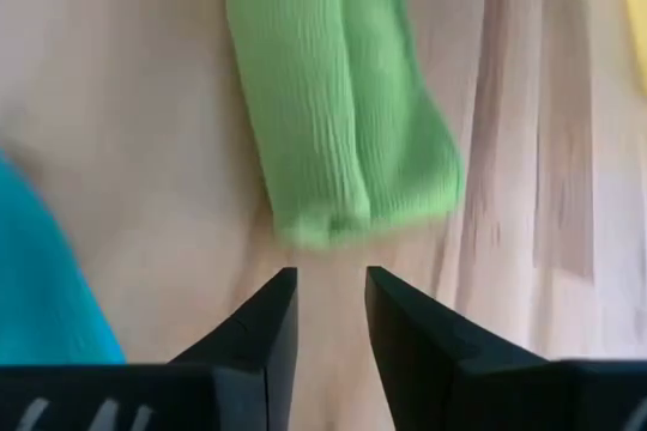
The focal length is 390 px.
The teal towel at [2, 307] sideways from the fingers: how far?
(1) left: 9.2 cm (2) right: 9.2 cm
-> (1) left: 9.2 cm
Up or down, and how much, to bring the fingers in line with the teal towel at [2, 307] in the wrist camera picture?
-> Down: 0.6 cm.
